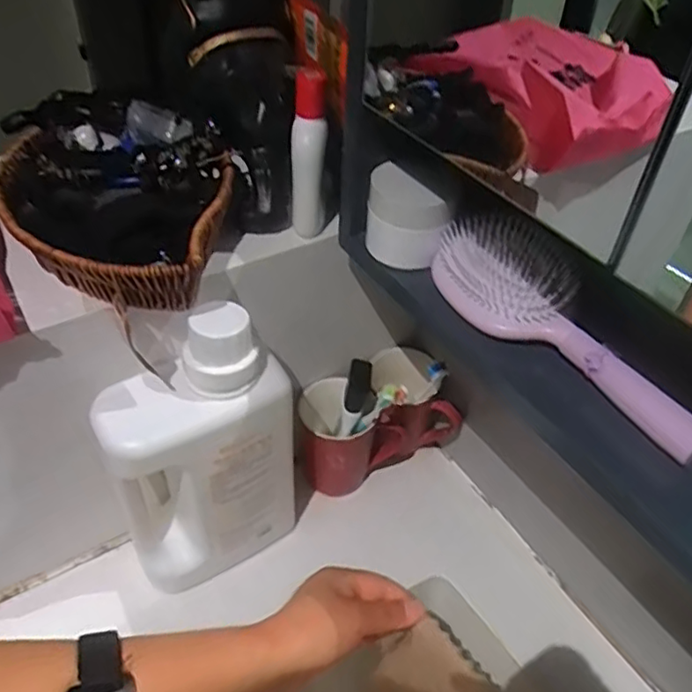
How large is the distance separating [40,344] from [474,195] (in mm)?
343

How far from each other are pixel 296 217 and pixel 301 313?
0.104m

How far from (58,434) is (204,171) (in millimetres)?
252

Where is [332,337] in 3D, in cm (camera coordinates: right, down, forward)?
(-1.4, -0.9, 66.4)

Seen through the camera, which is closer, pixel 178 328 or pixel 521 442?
pixel 178 328

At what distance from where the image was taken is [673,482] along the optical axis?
56.2cm

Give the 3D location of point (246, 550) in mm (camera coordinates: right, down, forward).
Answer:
(-100, 205, 636)

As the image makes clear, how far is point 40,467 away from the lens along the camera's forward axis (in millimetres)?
555

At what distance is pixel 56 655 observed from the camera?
365 millimetres

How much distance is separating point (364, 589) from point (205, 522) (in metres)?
0.176

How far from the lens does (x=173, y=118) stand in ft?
1.859

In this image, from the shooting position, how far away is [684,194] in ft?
2.835

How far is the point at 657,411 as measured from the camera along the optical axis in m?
0.381

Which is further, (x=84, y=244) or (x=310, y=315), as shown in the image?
(x=310, y=315)

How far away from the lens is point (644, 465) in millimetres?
580

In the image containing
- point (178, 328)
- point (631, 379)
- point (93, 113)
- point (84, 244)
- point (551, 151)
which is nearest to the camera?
point (631, 379)

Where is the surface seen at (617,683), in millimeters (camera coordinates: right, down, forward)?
(248, 309, 581)

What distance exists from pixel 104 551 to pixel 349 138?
0.480 meters

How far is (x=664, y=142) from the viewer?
0.271 meters

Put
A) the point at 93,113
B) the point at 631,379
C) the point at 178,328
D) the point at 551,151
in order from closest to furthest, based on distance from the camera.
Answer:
1. the point at 631,379
2. the point at 178,328
3. the point at 93,113
4. the point at 551,151

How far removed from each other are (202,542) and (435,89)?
0.487 meters

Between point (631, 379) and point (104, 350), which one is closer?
point (631, 379)

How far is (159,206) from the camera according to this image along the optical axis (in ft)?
1.536
